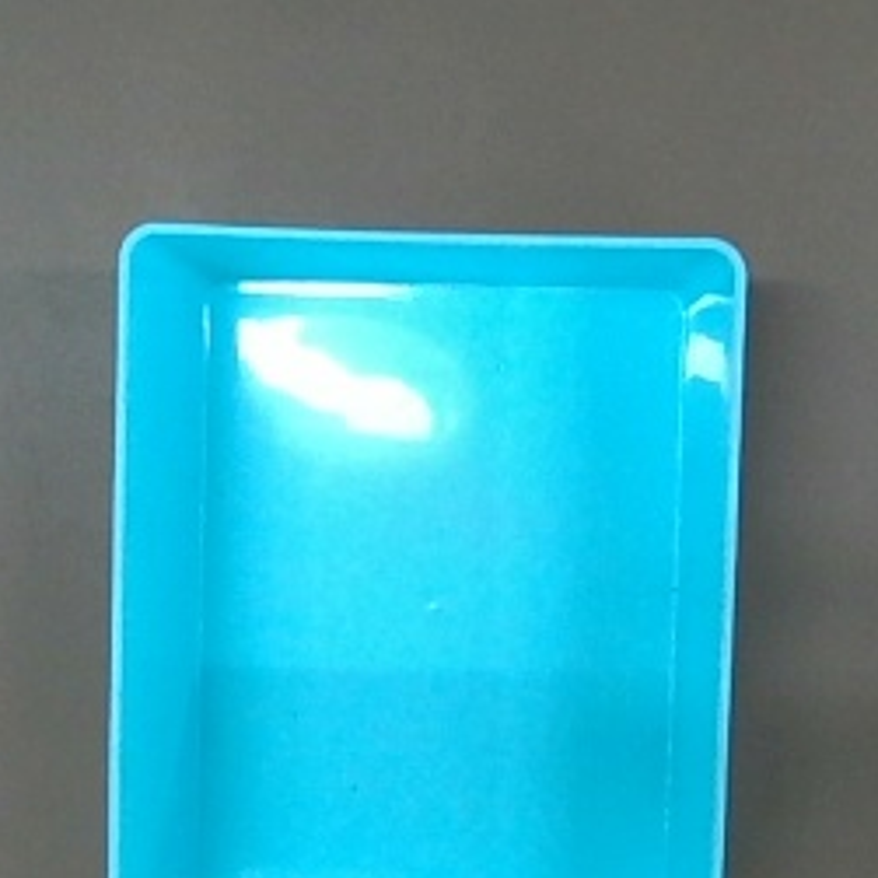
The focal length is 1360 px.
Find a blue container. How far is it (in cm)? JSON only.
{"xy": [425, 540], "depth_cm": 62.7}
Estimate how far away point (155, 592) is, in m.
0.569
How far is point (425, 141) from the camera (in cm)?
62.1
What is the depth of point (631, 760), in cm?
63.2
